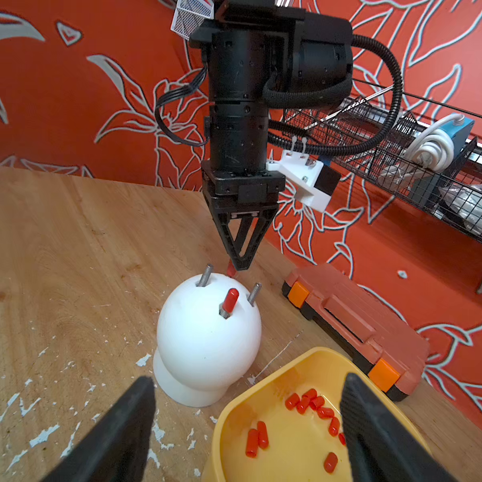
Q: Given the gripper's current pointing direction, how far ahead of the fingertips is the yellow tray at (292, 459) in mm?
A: 99 millimeters.
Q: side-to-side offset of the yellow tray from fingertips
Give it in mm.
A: Right 47 millimeters.
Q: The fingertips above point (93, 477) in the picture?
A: Yes.
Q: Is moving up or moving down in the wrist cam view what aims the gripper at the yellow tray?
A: Down.
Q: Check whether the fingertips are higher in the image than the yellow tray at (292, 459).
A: Yes.
